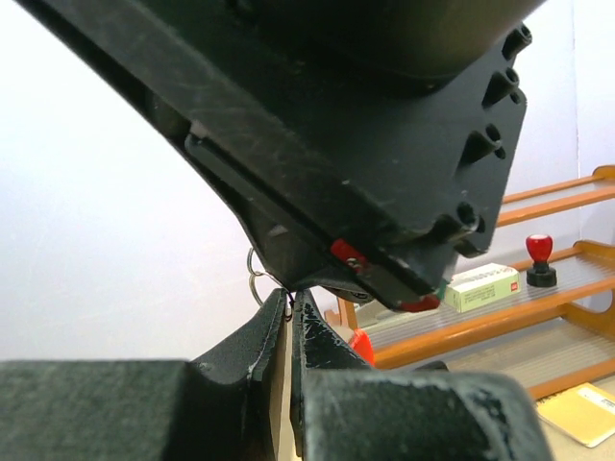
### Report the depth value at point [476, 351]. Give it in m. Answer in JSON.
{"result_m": 0.693}

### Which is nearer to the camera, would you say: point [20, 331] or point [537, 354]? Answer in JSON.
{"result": "point [20, 331]"}

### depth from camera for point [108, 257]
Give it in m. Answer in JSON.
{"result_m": 0.573}

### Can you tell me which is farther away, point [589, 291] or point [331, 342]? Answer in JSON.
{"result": "point [589, 291]"}

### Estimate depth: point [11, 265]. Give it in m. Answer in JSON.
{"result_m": 0.547}

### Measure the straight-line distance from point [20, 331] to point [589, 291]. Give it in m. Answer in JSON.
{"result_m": 0.843}

